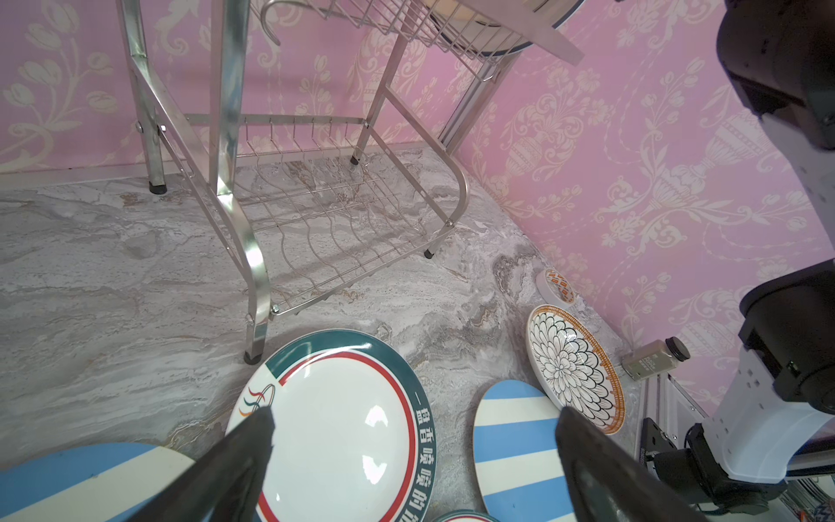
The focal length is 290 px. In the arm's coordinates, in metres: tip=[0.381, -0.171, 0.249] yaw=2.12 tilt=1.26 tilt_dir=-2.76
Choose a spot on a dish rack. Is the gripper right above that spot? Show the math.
Dish rack: at (332, 222)
Going straight down, the gripper lands at: (282, 503)
Gap right in the picture ≈ -0.018 m (measured parallel to the ground, though from here the point appears right of the landing spot)
Gap up in the picture ≈ 0.324 m
Picture right, in the arm's axes = (cos(yaw), sin(yaw)) = (cos(2.12), sin(2.12)) = (-0.522, 0.853)
Picture up, in the arm's axes = (-sin(yaw), cos(yaw)) = (-0.853, -0.522)
Move = gap right · picture right + gap up · picture up = -0.018 · (-0.522, 0.853) + 0.324 · (-0.853, -0.522) = (-0.267, -0.184) m
Target = tip + move = (0.381, -0.171) + (-0.267, -0.184) = (0.114, -0.355) m
Distance to move = √((-0.267)² + (-0.184)²) = 0.324 m
Lined up (within 0.02 m)? 0.324 ≥ 0.02, so no
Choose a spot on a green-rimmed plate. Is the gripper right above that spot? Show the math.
Green-rimmed plate: at (355, 450)
Going straight down, the gripper lands at: (282, 503)
Gap right in the picture ≈ 0.060 m
Gap up in the picture ≈ 0.042 m
Picture right, in the arm's axes = (cos(yaw), sin(yaw)) = (cos(2.12), sin(2.12)) = (-0.522, 0.853)
Picture up, in the arm's axes = (-sin(yaw), cos(yaw)) = (-0.853, -0.522)
Move = gap right · picture right + gap up · picture up = 0.060 · (-0.522, 0.853) + 0.042 · (-0.853, -0.522) = (-0.067, 0.029) m
Target = tip + move = (0.381, -0.171) + (-0.067, 0.029) = (0.314, -0.142) m
Distance to move = √((-0.067)² + 0.029²) = 0.073 m
Lined up (within 0.02 m)? 0.073 ≥ 0.02, so no
